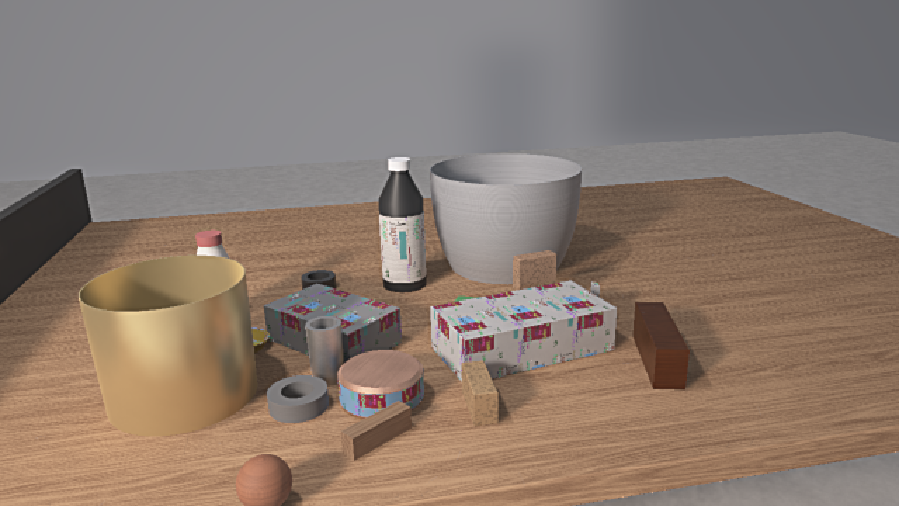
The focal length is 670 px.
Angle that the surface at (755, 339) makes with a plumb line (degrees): 90
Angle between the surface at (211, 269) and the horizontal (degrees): 90
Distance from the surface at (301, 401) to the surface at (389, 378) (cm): 8.7
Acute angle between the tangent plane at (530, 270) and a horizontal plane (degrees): 90
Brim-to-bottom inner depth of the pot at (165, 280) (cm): 12.0
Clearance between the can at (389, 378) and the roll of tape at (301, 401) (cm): 1.1
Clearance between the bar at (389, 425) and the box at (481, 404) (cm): 5.8
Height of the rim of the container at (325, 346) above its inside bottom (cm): 5.8
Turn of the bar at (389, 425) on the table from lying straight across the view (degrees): 45
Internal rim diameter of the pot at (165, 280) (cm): 14.8
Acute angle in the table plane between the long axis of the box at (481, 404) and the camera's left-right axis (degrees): 81
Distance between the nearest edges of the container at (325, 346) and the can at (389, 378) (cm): 1.4
